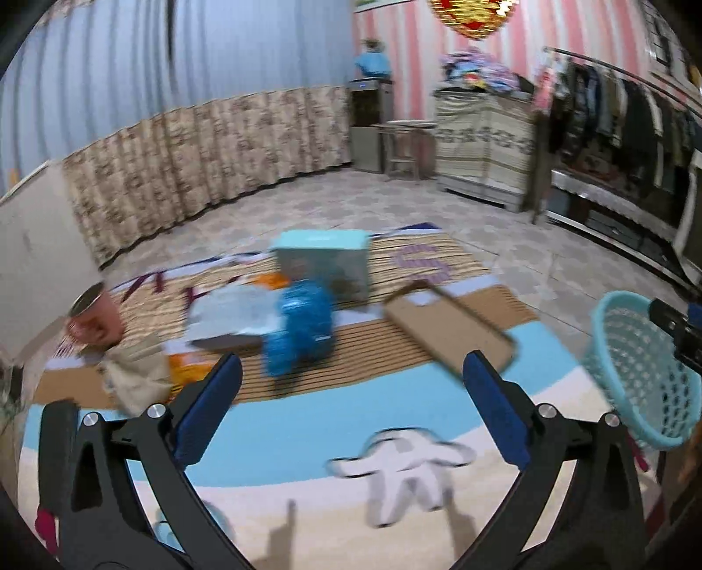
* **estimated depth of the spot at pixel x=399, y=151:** 247 cm
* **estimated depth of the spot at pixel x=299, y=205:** 198 cm
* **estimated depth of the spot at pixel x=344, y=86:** 240 cm
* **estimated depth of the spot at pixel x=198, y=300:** 28 cm
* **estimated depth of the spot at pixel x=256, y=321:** 26 cm
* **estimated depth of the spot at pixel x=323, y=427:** 19 cm
